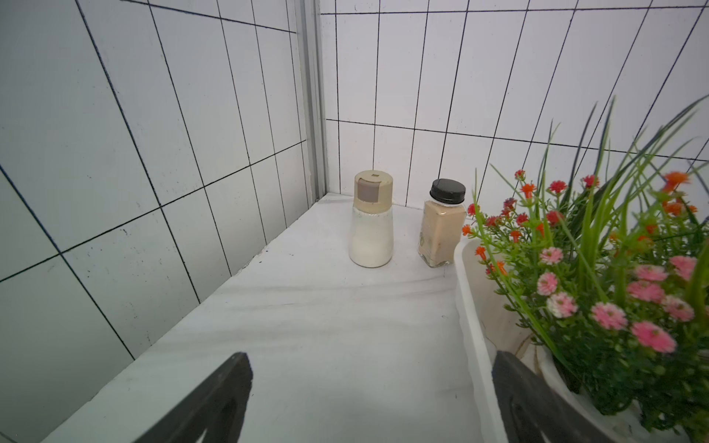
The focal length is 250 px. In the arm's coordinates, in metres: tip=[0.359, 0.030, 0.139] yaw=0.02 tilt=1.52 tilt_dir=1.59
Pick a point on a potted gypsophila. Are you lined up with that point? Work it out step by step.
Potted gypsophila: pixel (604, 277)
Spot straight below the gripper: below the image
Offset right in the image ≈ 0.110 m
Offset up in the image ≈ 0.030 m
Image right, in the arm's axes = (cos(yaw), sin(yaw)) = (cos(0.02), sin(0.02)) = (1.000, 0.020)
Image up, in the arm's axes = (-sin(yaw), cos(yaw)) = (-0.020, 1.000)
Move = offset right · image right + offset up · image up = 0.110 · (1.000, 0.020) + 0.030 · (-0.020, 1.000) = (0.109, 0.032) m
Target = tip + move = (0.359, 0.030) + (0.109, 0.032) = (0.468, 0.062) m
Distance to move = √(0.109² + 0.032²) = 0.114 m
Lined up (within 0.02 m)? 0.114 ≥ 0.02, so no
